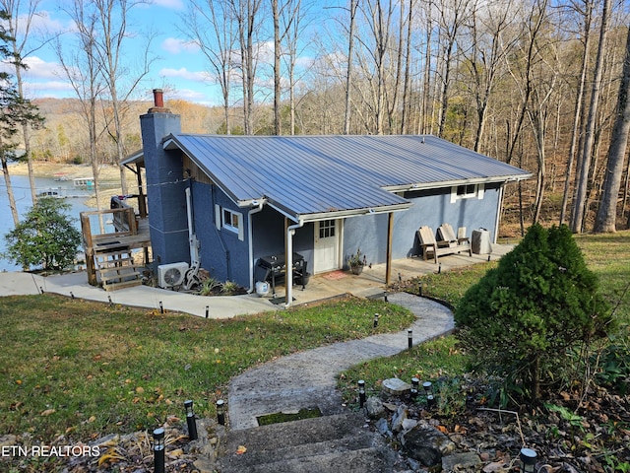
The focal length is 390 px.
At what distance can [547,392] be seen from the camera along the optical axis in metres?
3.41

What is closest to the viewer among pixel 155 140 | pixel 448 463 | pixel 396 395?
pixel 448 463

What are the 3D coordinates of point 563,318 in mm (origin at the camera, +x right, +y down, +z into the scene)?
(1921, 635, 3045)

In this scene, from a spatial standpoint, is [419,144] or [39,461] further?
[419,144]

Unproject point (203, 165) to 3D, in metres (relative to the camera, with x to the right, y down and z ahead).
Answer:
(-2.69, -1.72, 9.48)

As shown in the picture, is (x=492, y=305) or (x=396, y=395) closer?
(x=492, y=305)

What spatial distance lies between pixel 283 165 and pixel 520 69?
16.6m

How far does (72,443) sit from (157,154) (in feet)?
30.4

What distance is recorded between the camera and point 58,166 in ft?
179

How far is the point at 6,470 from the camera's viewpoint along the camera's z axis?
332 centimetres

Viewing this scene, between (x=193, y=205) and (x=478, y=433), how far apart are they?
33.8 feet

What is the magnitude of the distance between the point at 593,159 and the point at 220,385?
2649cm

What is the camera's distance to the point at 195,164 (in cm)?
1063

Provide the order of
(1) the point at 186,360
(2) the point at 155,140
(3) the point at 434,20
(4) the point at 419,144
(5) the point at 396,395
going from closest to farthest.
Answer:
(5) the point at 396,395, (1) the point at 186,360, (2) the point at 155,140, (4) the point at 419,144, (3) the point at 434,20

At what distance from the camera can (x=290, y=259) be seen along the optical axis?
859cm

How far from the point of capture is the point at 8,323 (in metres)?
8.08

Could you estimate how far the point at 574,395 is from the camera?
3.36 meters

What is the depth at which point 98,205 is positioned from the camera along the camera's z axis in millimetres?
23141

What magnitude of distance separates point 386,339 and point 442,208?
692 centimetres

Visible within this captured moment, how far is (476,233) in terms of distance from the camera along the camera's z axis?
1285 cm

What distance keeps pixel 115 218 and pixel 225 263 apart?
707cm

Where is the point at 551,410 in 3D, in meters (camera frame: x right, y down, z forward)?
(1.89, 1.39, 3.15)

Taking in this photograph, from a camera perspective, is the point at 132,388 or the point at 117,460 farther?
the point at 132,388
